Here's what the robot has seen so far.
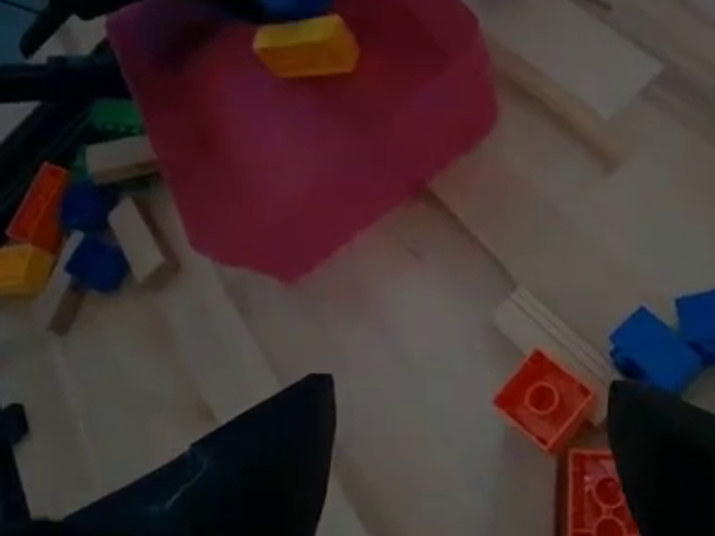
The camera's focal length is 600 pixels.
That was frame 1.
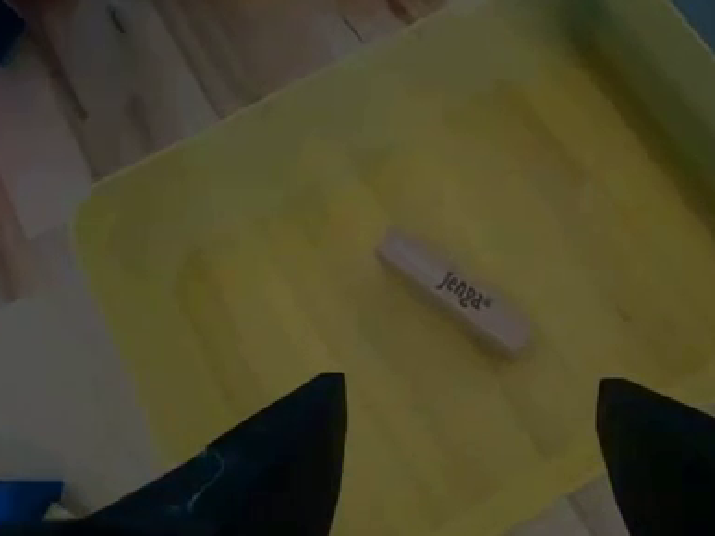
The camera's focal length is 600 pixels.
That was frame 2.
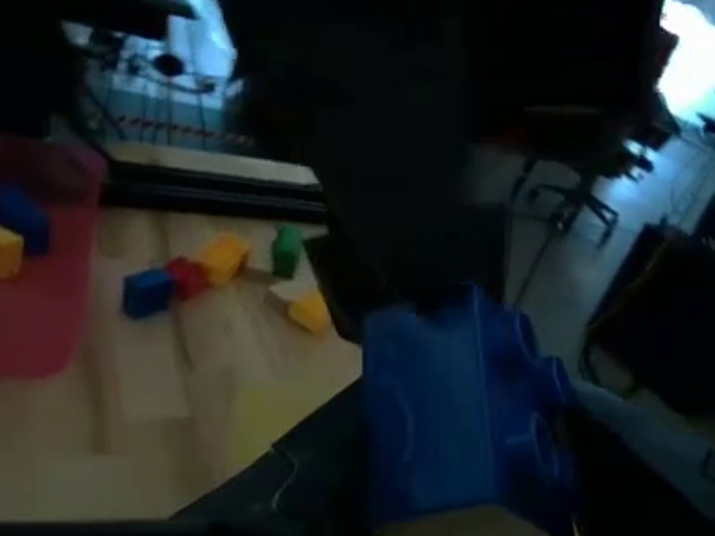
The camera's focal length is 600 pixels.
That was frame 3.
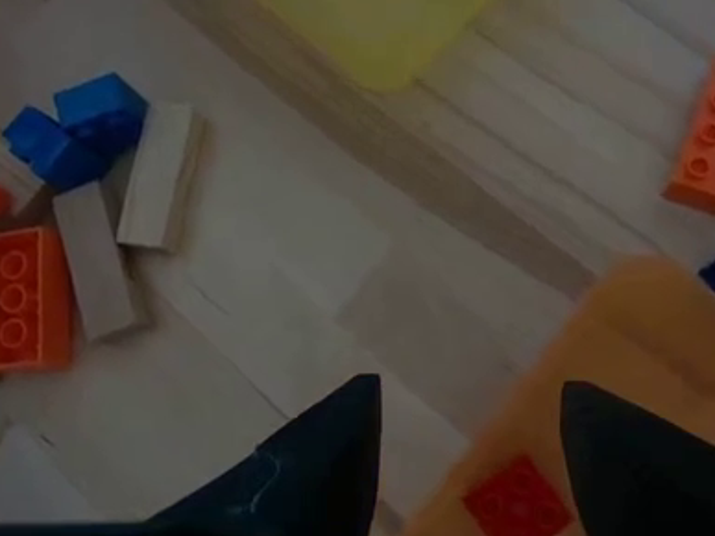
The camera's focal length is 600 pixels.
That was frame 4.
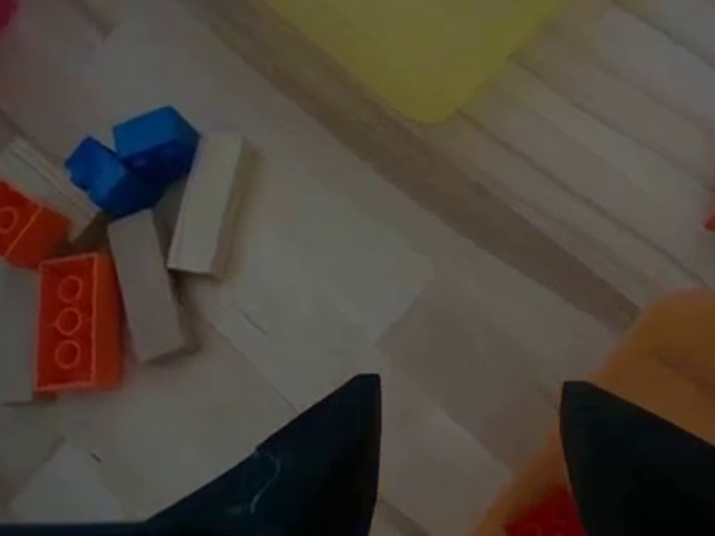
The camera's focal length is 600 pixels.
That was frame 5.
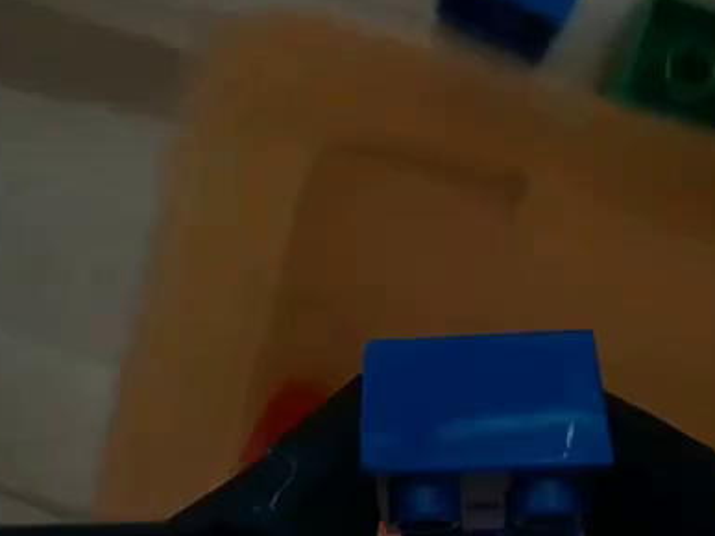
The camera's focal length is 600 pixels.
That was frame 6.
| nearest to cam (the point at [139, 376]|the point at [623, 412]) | the point at [623, 412] |
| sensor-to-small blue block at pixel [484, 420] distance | 7.6 centimetres |
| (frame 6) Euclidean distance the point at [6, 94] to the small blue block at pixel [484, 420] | 17.4 centimetres |
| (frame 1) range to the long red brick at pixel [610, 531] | 22.4 centimetres |
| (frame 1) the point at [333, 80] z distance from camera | 41.8 centimetres |
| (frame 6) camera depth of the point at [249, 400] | 18.2 centimetres |
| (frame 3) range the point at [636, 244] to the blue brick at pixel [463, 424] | 261.6 centimetres |
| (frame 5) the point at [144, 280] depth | 30.8 centimetres |
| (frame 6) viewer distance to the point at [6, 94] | 18.5 centimetres |
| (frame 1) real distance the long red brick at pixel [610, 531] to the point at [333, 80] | 32.3 centimetres |
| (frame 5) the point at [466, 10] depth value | 31.9 centimetres |
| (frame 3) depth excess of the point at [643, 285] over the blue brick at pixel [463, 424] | 223.7 centimetres |
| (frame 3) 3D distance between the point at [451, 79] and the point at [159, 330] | 44.2 centimetres |
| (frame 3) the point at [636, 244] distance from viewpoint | 242.2 centimetres |
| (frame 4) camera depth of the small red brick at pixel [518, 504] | 23.1 centimetres |
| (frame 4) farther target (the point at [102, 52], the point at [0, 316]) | the point at [102, 52] |
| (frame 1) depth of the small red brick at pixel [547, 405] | 23.9 centimetres |
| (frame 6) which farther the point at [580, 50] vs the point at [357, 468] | the point at [580, 50] |
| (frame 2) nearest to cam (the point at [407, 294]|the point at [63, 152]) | the point at [407, 294] |
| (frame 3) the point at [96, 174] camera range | 60.8 centimetres |
